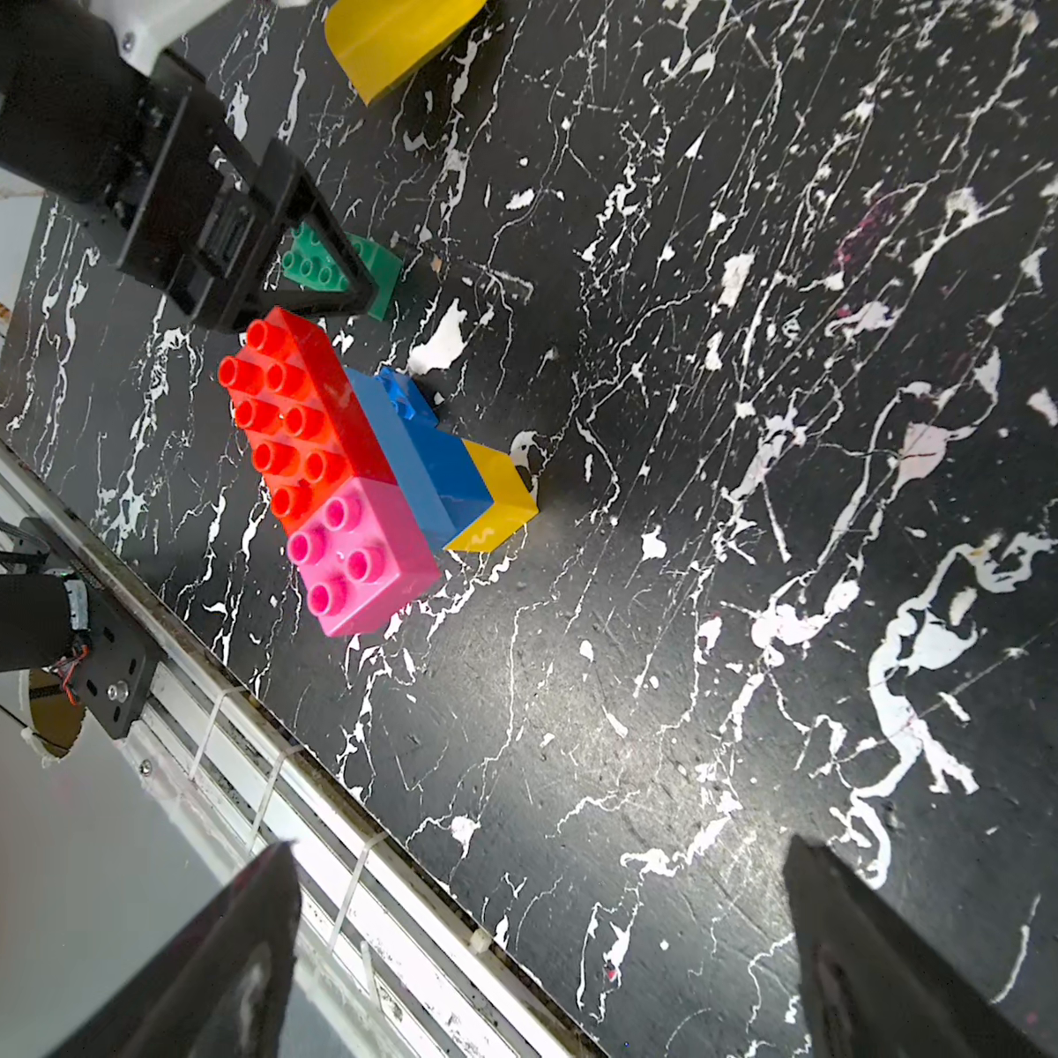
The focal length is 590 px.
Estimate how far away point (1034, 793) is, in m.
0.19
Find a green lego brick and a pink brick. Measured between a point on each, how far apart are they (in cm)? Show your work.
Green lego brick: at (310, 266), depth ~ 25.4 cm
Pink brick: at (363, 556), depth ~ 16.6 cm
Offset in the image plane ~ 12.4 cm
Depth offset = 25.4 - 16.6 = 8.8 cm
Distance = sqrt(offset in the image plane**2 + depth offset**2) = sqrt(12.4**2 + 8.8**2) = 15.2 cm
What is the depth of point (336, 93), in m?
0.35
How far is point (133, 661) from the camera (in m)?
0.40
